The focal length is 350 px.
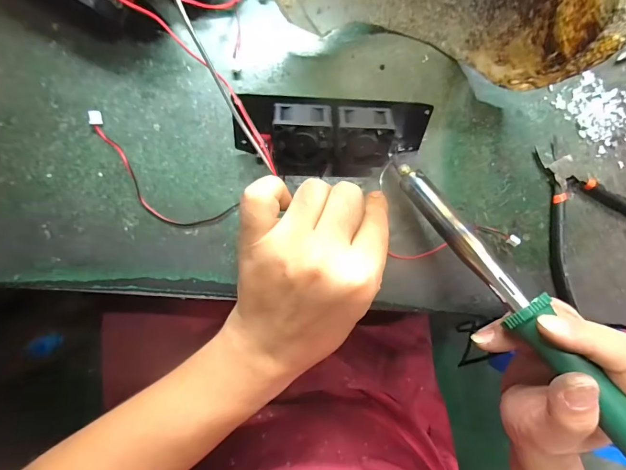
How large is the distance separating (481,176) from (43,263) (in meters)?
0.35

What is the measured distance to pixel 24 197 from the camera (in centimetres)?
27.2

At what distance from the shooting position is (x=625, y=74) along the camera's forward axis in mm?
320

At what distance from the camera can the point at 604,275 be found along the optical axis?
11.77 inches

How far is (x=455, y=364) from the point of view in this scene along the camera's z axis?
55.2 centimetres

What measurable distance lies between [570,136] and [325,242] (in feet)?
0.89

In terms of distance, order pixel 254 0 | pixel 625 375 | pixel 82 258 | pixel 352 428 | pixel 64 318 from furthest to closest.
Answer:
pixel 64 318 → pixel 352 428 → pixel 254 0 → pixel 82 258 → pixel 625 375

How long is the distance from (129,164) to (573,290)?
0.37 meters

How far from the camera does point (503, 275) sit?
219 mm

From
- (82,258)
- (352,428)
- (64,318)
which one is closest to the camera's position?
(82,258)

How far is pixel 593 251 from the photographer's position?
302 millimetres

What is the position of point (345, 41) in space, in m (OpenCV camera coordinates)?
(0.028, -0.165, 0.299)

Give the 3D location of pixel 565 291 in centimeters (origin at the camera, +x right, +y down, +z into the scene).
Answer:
(21.6, 4.8, 28.6)

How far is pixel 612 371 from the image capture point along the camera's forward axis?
18.1 cm

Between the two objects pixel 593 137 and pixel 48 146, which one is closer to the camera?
pixel 48 146

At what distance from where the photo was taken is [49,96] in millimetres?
280

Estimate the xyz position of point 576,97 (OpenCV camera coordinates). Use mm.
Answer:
(246, -127, 312)

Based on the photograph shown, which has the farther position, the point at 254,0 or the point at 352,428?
the point at 352,428

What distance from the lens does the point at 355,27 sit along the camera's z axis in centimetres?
29.9

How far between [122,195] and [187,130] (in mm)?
69

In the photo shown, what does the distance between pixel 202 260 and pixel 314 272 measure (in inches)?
4.62

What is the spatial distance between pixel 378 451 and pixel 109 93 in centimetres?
37.6
